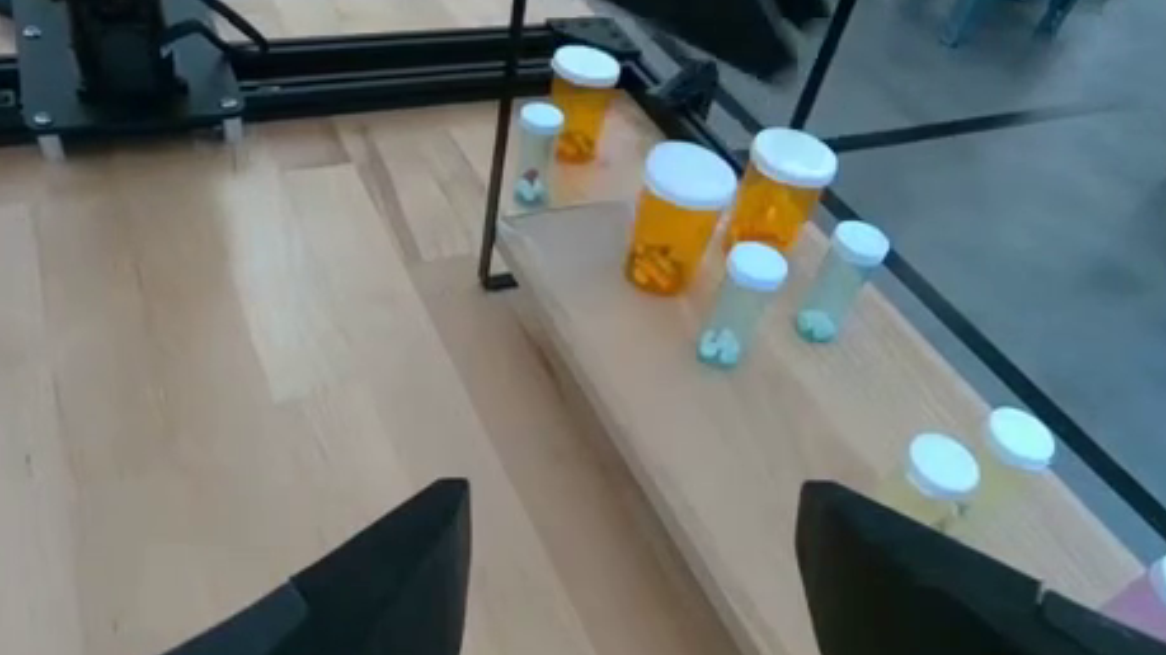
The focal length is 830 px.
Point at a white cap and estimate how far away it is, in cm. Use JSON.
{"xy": [687, 173], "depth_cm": 40.1}
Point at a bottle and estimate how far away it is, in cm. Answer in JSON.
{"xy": [854, 255], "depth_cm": 39.1}
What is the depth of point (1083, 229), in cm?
236.1
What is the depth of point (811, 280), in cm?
47.1
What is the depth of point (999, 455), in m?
0.322
